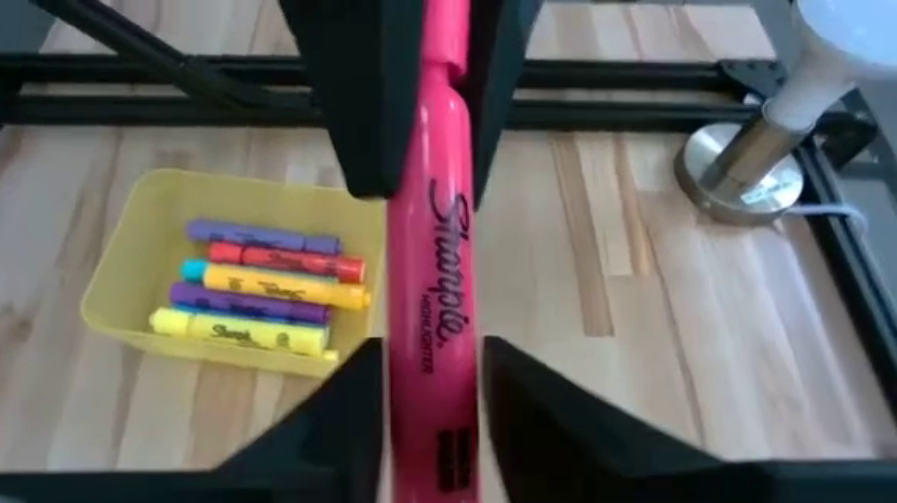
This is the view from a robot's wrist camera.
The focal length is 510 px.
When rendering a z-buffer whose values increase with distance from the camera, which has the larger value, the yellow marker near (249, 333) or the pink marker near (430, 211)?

the yellow marker

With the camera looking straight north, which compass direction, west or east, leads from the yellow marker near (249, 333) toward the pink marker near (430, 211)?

east

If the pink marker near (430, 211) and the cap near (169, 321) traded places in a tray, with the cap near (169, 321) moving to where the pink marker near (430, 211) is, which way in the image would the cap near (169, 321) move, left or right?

right

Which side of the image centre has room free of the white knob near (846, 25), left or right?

left

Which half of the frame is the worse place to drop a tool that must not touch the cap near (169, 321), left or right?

left

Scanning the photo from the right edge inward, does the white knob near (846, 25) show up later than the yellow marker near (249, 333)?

no

